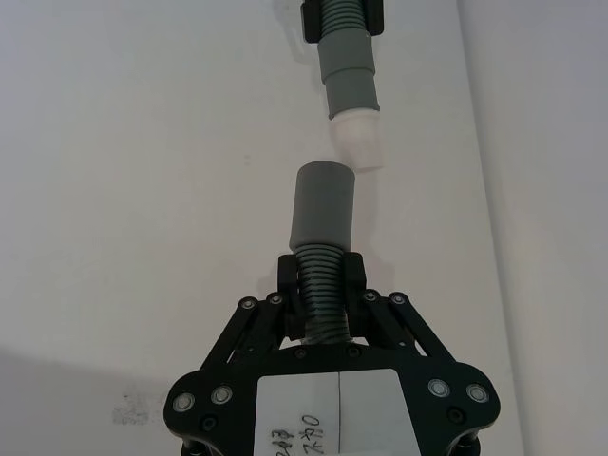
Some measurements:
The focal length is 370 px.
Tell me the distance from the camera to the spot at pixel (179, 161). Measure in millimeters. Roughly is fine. 227
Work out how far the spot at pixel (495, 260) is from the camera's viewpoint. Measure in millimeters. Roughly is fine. 270
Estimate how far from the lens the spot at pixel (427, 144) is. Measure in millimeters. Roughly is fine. 278
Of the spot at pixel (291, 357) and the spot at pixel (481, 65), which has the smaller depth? spot at pixel (291, 357)
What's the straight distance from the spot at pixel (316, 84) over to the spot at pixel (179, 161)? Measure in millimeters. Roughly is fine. 111
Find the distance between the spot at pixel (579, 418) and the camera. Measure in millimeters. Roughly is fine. 240
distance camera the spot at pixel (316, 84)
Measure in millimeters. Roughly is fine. 263
